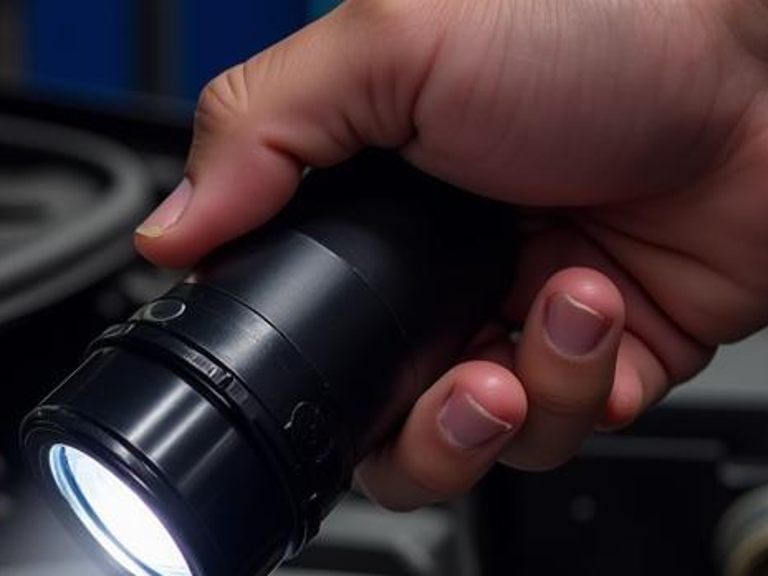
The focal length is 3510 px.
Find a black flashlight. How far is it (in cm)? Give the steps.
Position in the image: (267, 383)
Endpoints: (91, 548), (467, 192)
Size in pixels = √((467 - 91)² + (548 - 192)²) = 518 px
True size ≈ 11.3 cm
Distance = focal length × true size / size in pixels = 3510 × 11.3 / 518 = 76.6 cm
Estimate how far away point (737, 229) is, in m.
0.877
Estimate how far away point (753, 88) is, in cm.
84.8
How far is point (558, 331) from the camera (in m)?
0.838
